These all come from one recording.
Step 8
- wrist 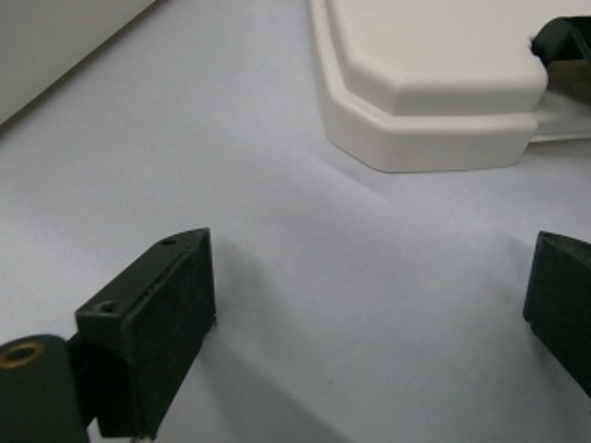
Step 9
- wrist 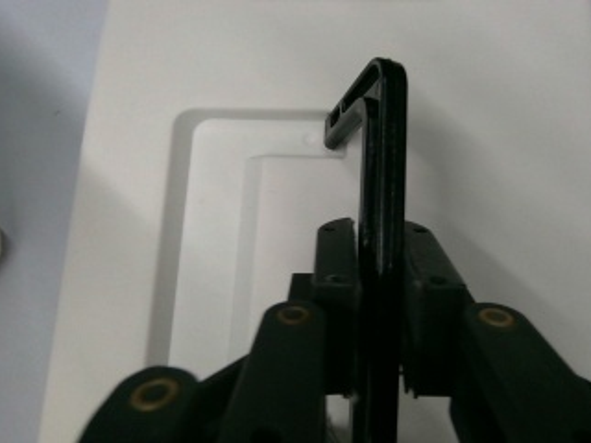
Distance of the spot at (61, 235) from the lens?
About 17.3cm.
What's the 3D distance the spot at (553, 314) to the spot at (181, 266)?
About 12.4cm.
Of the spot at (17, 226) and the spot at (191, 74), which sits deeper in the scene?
The spot at (17, 226).
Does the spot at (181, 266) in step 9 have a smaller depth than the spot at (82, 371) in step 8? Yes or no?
No.
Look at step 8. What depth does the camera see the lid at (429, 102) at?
About 10.5cm.
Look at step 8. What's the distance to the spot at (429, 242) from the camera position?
About 11.3cm.
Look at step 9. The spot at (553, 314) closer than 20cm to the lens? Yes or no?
Yes.
